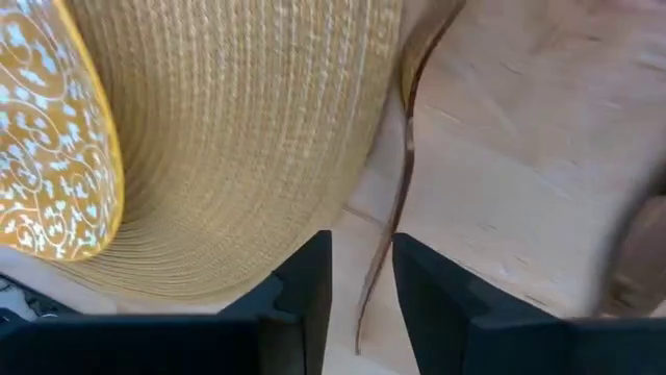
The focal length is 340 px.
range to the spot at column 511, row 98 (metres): 0.090
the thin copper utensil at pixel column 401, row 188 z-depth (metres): 0.117
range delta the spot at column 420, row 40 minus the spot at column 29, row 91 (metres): -0.050
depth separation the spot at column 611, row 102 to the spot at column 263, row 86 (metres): 0.027
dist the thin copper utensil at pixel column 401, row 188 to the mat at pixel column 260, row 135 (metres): 0.053
